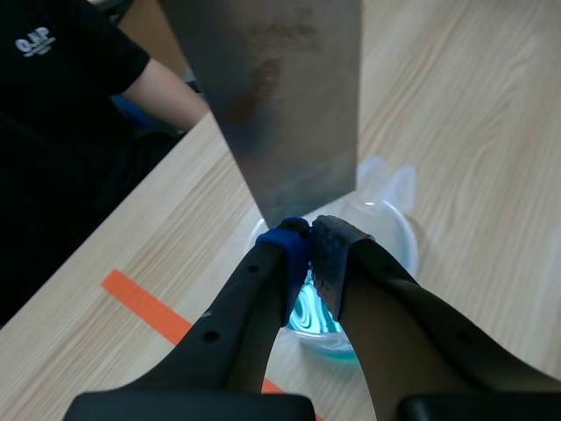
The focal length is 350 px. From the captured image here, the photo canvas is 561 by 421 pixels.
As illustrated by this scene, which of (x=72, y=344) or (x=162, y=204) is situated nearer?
(x=72, y=344)

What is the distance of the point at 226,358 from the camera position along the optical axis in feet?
0.204

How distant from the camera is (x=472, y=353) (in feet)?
0.204

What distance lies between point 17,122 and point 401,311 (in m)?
0.550

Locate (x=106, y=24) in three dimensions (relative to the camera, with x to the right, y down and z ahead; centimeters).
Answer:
(-29.7, -32.4, 57.3)

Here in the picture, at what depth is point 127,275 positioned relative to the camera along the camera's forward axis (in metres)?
0.326

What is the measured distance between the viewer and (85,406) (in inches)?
1.77

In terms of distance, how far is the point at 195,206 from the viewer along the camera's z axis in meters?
0.356

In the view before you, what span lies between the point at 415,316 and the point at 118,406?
0.186 feet

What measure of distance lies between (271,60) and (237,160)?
0.033 meters

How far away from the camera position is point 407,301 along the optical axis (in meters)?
0.076

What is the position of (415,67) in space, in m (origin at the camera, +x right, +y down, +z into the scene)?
(0.153, -0.172, 0.393)

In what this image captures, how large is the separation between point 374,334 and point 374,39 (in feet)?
1.499

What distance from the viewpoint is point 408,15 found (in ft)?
1.512

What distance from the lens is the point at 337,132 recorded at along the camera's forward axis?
11.5cm

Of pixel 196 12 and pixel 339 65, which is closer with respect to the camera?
pixel 196 12

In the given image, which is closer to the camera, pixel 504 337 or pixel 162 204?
pixel 504 337
